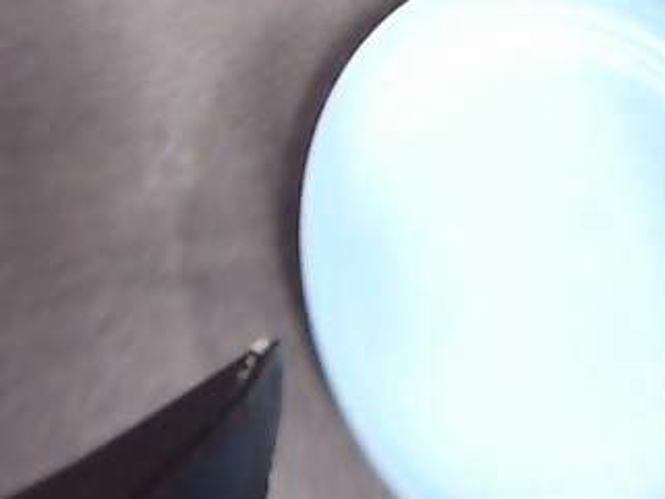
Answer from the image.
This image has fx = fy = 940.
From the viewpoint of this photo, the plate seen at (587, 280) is 30 cm away.
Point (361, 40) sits 31 cm from the camera.
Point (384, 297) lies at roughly 28 cm from the camera.
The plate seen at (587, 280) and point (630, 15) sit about 10 cm from each other.
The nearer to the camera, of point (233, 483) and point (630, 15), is point (233, 483).
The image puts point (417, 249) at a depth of 29 cm.
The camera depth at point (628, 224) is 32 cm.
